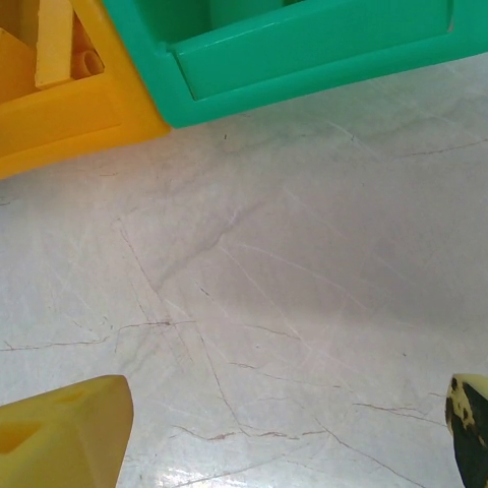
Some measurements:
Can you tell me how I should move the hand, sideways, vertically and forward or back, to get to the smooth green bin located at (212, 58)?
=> 26 millimeters left, 70 millimeters up, 83 millimeters forward.
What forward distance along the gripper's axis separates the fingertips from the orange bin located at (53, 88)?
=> 99 millimeters.
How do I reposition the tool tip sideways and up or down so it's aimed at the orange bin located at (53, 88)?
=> 92 millimeters left, 59 millimeters up.
